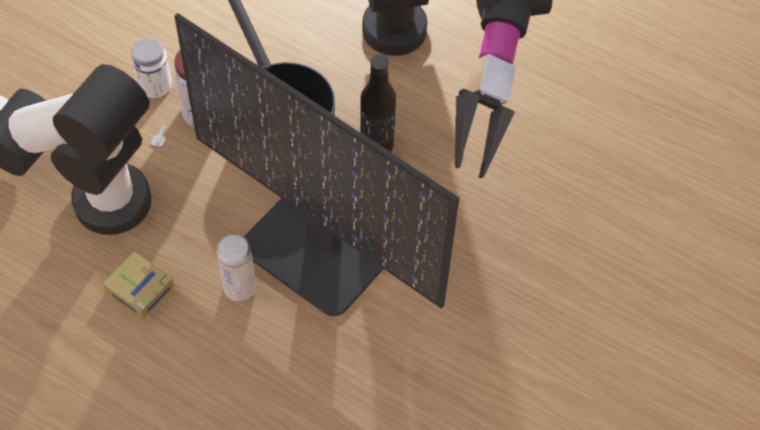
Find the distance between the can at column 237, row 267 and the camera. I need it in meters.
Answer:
Relative to the camera, the can at column 237, row 267 sits at a depth of 1.95 m.
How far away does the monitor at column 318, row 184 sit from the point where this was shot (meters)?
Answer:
In camera coordinates, the monitor at column 318, row 184 has a depth of 1.91 m.
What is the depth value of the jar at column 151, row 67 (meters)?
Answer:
Along the camera's viewing axis, the jar at column 151, row 67 is 2.18 m out.
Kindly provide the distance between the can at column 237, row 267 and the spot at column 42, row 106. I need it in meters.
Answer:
The Euclidean distance from the can at column 237, row 267 to the spot at column 42, row 106 measures 0.40 m.
